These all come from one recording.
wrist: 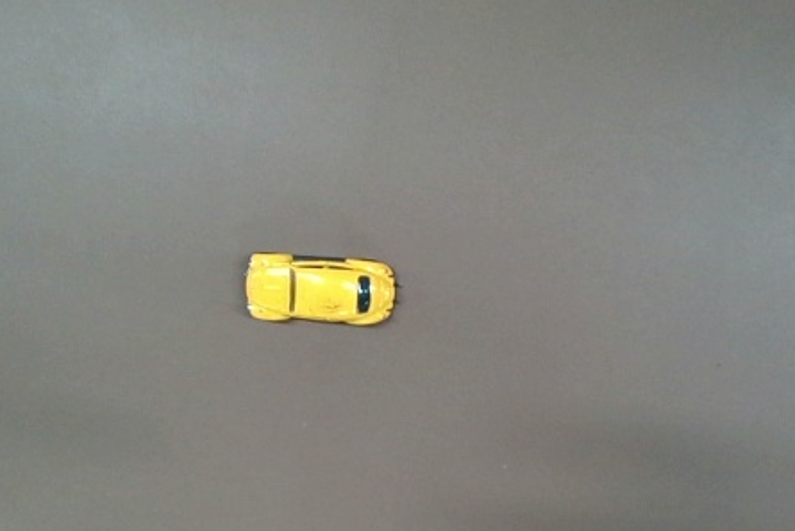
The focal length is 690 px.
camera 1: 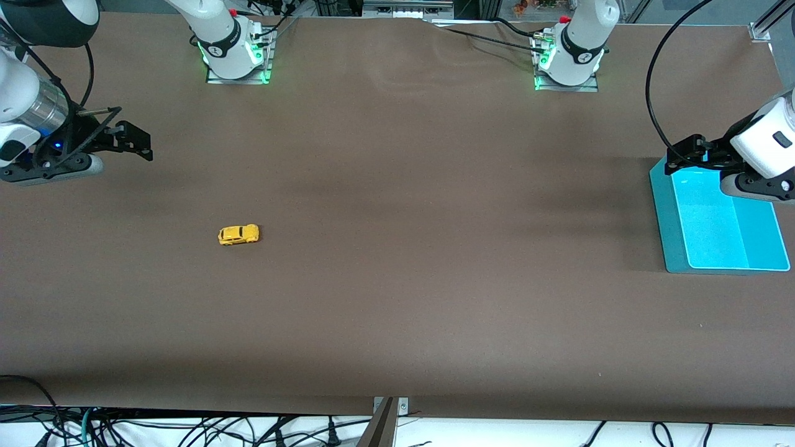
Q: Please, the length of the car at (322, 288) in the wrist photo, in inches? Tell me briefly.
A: About 4.2 inches.
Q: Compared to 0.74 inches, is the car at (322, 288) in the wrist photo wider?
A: Yes.
